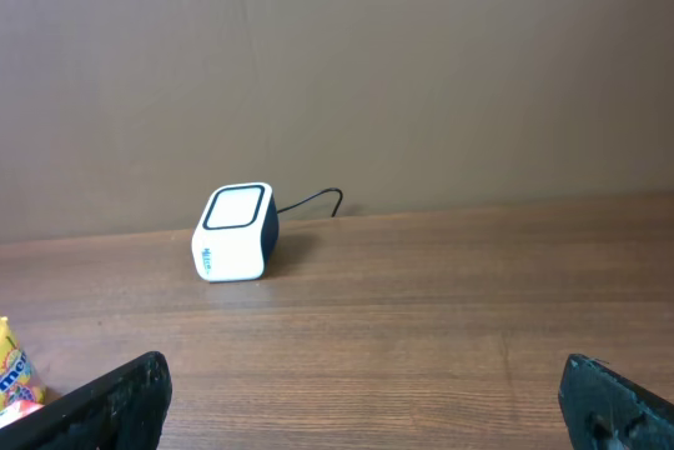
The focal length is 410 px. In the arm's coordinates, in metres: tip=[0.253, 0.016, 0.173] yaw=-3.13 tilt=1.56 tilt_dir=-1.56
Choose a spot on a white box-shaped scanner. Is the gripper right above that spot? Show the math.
White box-shaped scanner: at (235, 238)
Where the gripper would land: below the picture
Offset right in the picture ≈ -0.178 m
Offset up in the picture ≈ 0.361 m
Picture right, in the arm's axes = (cos(yaw), sin(yaw)) = (cos(-3.13), sin(-3.13)) = (-1.000, -0.012)
Picture up, in the arm's axes = (-sin(yaw), cos(yaw)) = (0.012, -1.000)
Move = offset right · picture right + offset up · picture up = -0.178 · (-1.000, -0.012) + 0.361 · (0.012, -1.000) = (0.182, -0.359) m
Goal = tip + move = (0.253, 0.016) + (0.182, -0.359) = (0.435, -0.343) m
Distance to move = √(0.182² + (-0.359)²) = 0.402 m
Lined up (within 0.02 m)? 0.402 ≥ 0.02, so no
